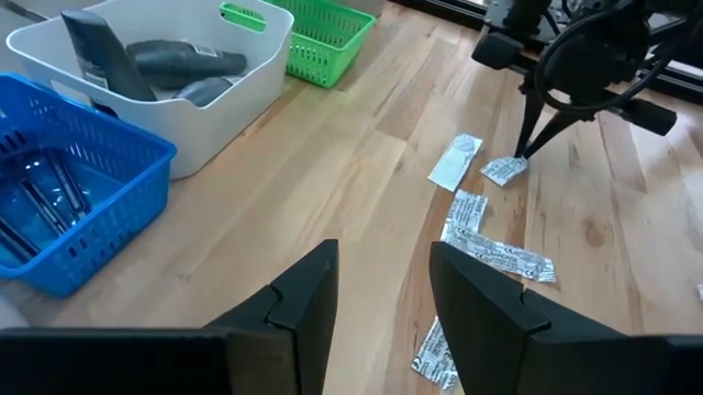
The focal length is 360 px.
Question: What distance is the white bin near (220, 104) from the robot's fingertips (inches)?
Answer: Roughly 9.0 inches.

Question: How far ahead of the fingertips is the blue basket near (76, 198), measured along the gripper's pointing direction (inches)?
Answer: 5.7 inches ahead.

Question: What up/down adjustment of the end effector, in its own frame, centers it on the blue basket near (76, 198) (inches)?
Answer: Move the gripper 1.2 inches down.

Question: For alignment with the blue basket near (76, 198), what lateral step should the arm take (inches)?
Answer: 8.4 inches left.

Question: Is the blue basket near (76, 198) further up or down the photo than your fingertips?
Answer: In the photo, the blue basket near (76, 198) appears further up.

